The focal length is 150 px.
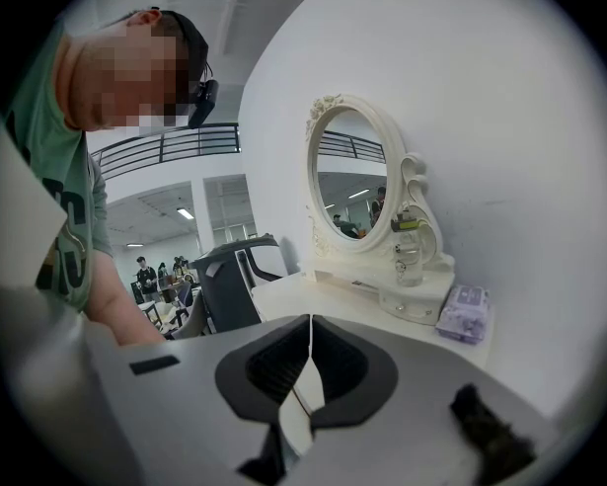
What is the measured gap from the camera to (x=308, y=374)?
24.9 centimetres

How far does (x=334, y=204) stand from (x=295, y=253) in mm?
663

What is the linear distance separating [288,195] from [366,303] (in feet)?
3.060

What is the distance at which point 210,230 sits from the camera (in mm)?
2368

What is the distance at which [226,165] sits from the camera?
8.174 feet

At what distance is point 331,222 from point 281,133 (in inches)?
32.05

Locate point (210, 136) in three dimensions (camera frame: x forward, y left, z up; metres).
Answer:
(2.530, 2.013, 2.267)

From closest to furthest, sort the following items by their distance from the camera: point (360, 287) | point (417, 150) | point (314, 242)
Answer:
1. point (417, 150)
2. point (360, 287)
3. point (314, 242)

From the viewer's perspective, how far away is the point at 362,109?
380 mm

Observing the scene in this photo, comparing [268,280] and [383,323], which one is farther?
[268,280]

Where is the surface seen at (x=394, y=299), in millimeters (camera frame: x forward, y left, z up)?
(331, -232, -147)

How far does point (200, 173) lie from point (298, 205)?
243.7 cm

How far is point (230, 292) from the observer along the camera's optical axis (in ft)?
3.156

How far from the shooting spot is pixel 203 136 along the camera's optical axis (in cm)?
246.3

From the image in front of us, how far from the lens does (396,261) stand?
32.5 centimetres

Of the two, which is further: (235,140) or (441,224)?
(235,140)

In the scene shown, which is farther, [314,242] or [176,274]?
[176,274]

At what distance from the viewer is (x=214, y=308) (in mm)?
924

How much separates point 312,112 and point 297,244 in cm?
88.6

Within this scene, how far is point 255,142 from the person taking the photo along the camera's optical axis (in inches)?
65.64

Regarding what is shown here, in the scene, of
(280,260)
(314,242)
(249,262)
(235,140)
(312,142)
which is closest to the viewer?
(312,142)

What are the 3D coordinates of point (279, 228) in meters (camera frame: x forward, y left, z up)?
(1.493, 0.240, 0.144)

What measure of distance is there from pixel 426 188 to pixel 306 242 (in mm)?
791
